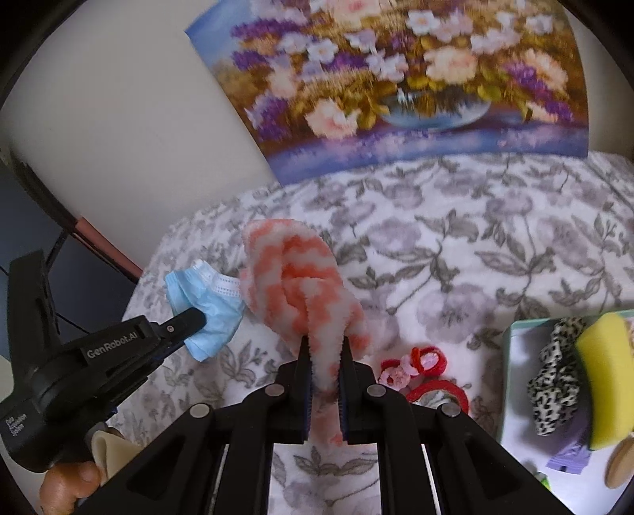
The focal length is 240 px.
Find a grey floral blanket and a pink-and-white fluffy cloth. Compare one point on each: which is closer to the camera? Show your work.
Grey floral blanket: at (452, 249), depth: about 23.1 cm
Pink-and-white fluffy cloth: at (291, 285), depth: about 12.3 cm
Compare the depths: 12.3 < 23.1
Answer: pink-and-white fluffy cloth
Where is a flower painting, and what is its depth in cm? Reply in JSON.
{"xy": [333, 84], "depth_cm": 27.1}
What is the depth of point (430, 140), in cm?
29.6
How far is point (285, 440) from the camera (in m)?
0.067
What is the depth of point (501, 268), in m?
0.195
